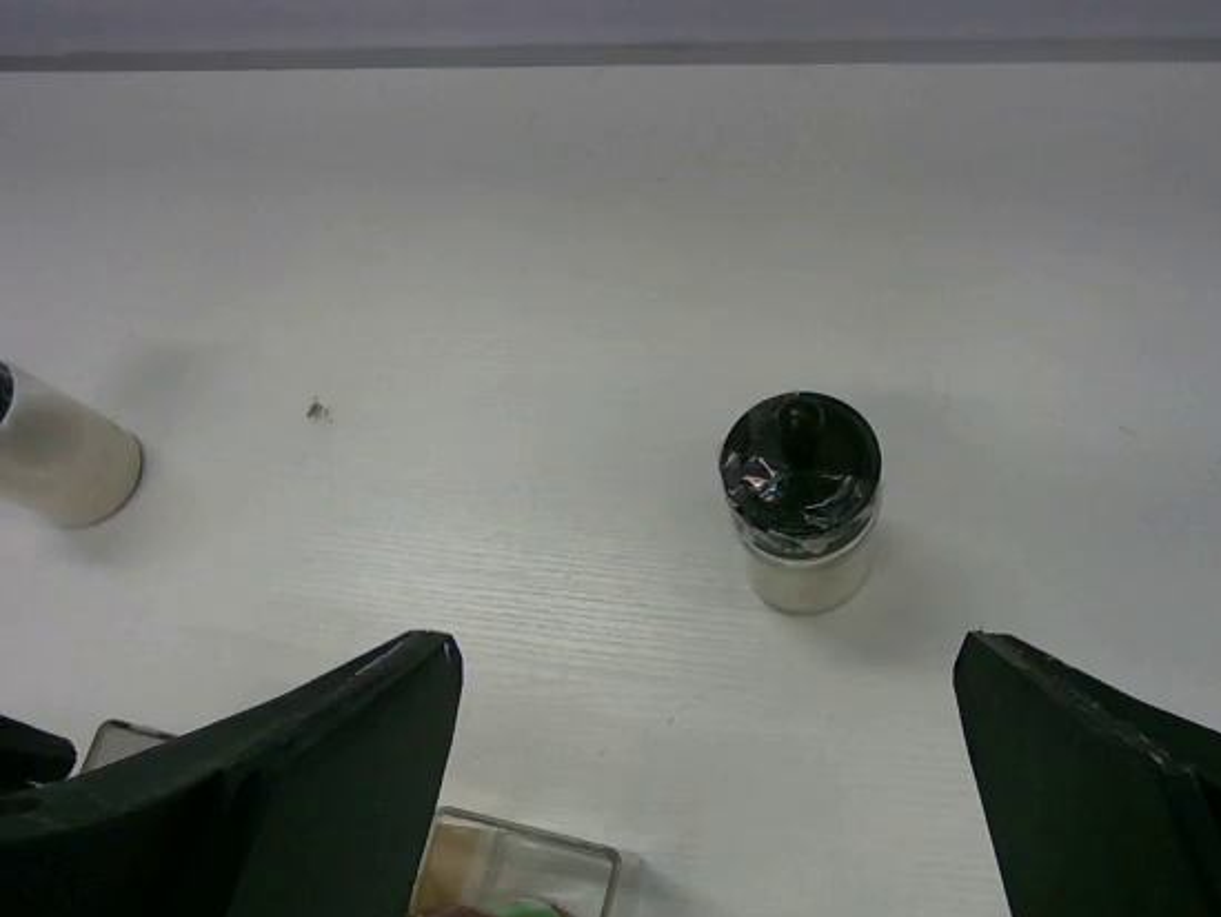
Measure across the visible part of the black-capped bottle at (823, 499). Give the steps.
True size ≈ 5.6 cm
Opposite edges: (732, 517), (880, 488)
Size in the image = √((880 - 732)² + (517 - 488)²) = 151 px
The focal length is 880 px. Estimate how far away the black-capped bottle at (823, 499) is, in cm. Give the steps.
Depth = focal length × true size / size in the image = 880 × 5.6 / 151 = 32.6 cm
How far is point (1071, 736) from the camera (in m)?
0.10
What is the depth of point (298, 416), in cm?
49.6
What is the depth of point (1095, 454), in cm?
42.8
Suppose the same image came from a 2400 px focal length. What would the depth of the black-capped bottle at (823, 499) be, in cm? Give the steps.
Depth = focal length × true size / size in the image = 2400 × 5.6 / 151 = 89.0 cm
